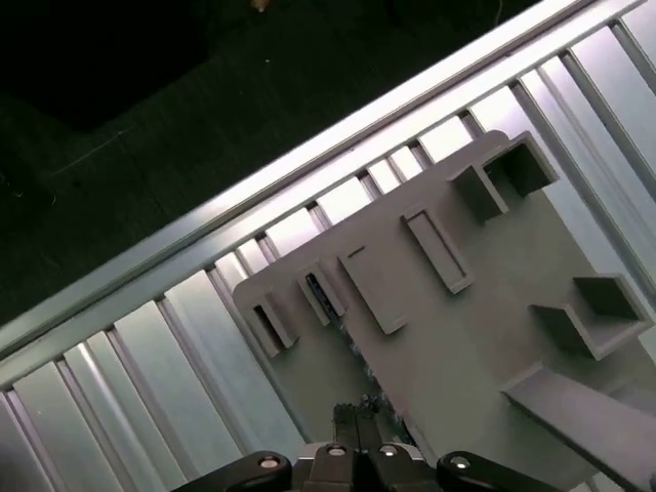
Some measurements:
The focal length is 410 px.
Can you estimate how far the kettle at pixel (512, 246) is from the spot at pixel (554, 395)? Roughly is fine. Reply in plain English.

I don't see the kettle anywhere in the frame.

